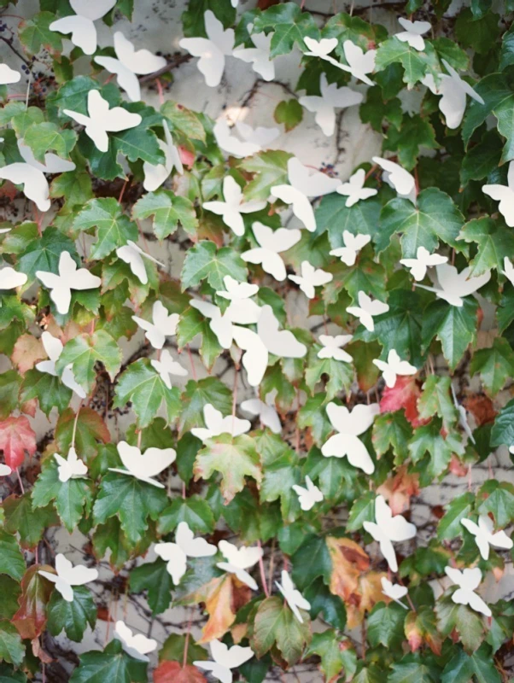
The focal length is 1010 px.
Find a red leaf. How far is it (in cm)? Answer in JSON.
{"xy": [403, 399], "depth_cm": 124.6}
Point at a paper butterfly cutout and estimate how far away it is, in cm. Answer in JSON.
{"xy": [103, 119], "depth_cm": 115.0}
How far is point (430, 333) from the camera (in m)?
1.190
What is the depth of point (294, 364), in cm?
122.1
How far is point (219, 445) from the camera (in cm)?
119.7
